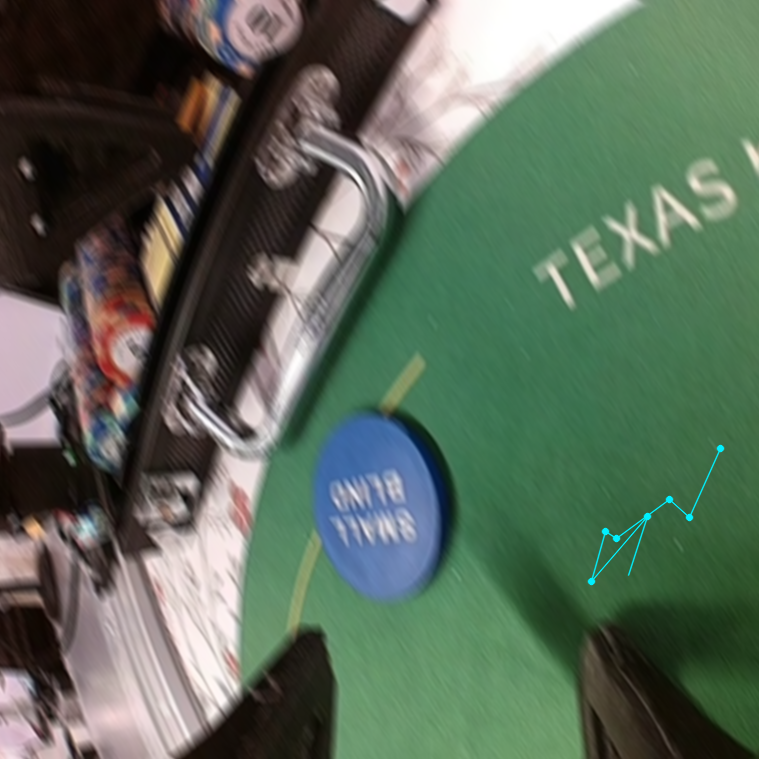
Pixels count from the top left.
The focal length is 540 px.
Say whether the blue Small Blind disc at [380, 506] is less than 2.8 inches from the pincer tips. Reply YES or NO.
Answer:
YES
